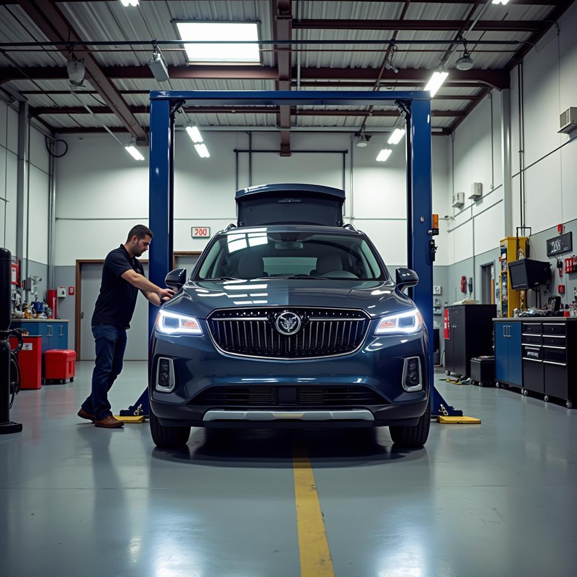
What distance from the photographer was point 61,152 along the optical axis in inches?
640

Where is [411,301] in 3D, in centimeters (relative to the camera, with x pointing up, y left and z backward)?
(-8, -80, -401)

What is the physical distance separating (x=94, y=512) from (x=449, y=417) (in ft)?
11.9

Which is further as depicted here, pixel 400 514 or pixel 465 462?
pixel 465 462

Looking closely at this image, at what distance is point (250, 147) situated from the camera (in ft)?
52.6

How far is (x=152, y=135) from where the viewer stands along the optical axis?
18.7 ft

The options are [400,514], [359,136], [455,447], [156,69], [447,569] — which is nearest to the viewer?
[447,569]

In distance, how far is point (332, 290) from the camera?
3.87 metres

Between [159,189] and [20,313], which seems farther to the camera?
[20,313]

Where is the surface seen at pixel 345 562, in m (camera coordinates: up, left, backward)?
(-0.97, -0.20, -2.17)

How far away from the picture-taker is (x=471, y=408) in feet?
21.9

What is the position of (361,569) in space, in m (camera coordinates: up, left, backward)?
(-0.97, -0.25, -2.11)

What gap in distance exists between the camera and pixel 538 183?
10.4 meters

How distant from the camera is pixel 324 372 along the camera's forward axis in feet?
11.6

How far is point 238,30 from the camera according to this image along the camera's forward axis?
10539 millimetres

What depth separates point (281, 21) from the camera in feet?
31.1

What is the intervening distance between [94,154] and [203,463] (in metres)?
14.2

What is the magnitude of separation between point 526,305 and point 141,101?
9554 millimetres

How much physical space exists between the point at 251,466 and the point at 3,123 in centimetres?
1227

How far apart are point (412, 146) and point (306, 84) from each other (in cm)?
779

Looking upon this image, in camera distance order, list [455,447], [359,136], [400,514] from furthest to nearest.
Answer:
1. [359,136]
2. [455,447]
3. [400,514]

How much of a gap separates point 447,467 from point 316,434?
132 cm
